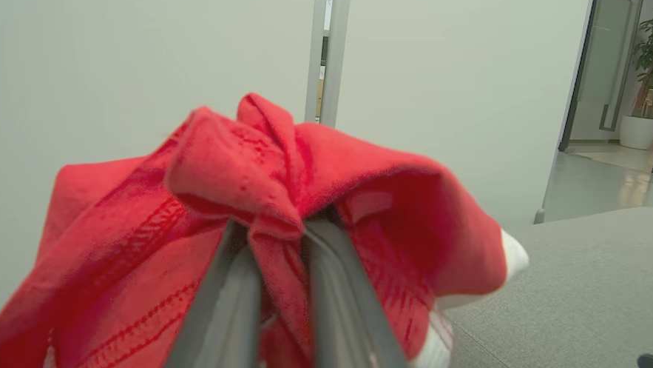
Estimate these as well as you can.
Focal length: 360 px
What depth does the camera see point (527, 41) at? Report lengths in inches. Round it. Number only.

46

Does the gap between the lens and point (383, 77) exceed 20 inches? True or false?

true

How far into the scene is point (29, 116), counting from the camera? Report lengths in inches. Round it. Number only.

21

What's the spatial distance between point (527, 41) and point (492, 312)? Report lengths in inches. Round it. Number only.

38

